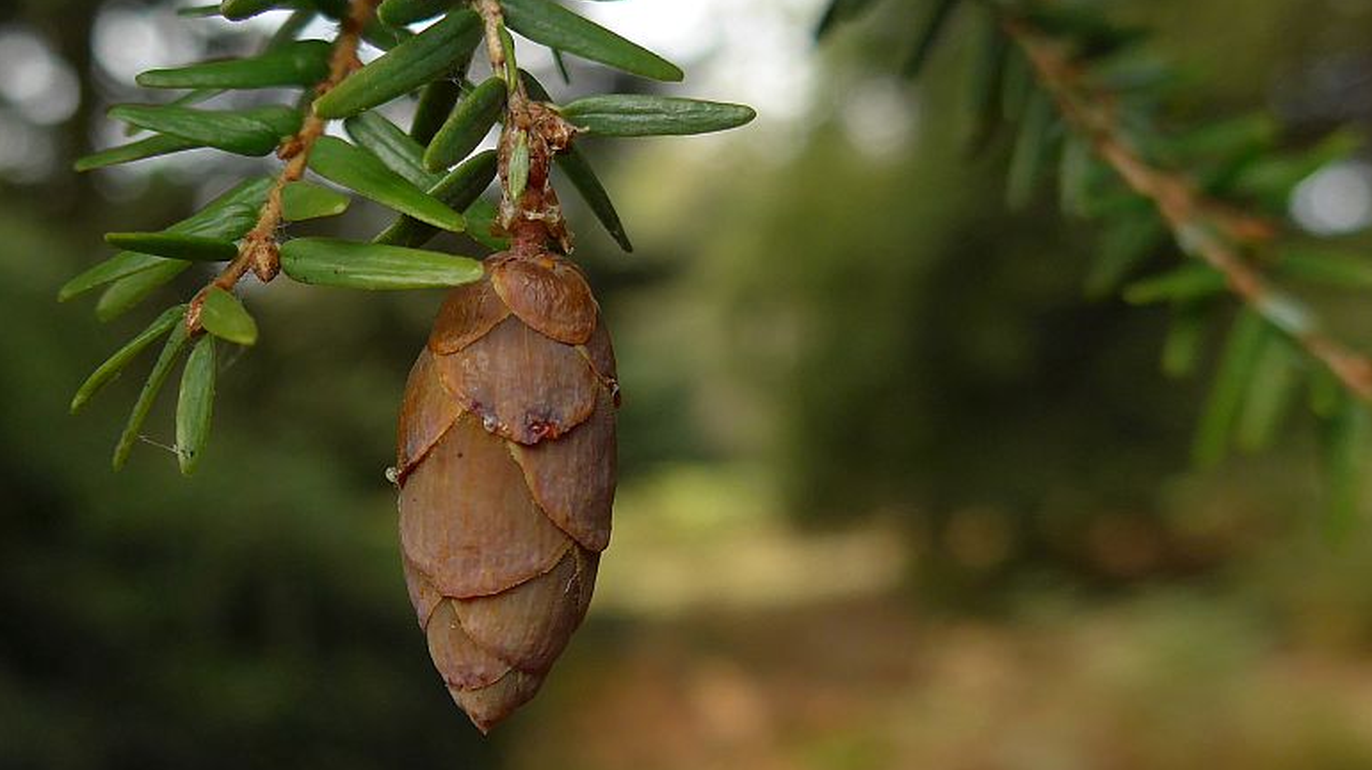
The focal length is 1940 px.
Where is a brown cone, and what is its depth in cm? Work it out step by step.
Location: (506, 473)
Endpoints: (484, 729), (527, 248)
Size in pixels = √((527 − 484)² + (729 − 248)²) = 483 px
True size ≈ 2.2 cm
Distance = focal length × true size ÷ size in pixels = 1940 × 2.2 ÷ 483 = 8.8 cm
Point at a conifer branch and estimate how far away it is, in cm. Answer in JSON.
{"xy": [1123, 153], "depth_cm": 11.7}
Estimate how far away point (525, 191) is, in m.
0.08
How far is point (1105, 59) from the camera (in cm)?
12.3
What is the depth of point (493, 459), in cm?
8.6
